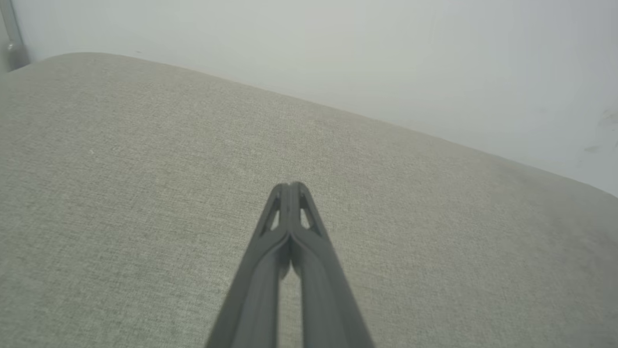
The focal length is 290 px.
Locate a grey bar and estimate the distance from the camera (cm).
Answer:
[8, 15], 57.4 centimeters
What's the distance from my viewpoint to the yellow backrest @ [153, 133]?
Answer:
No yellow backrest in view
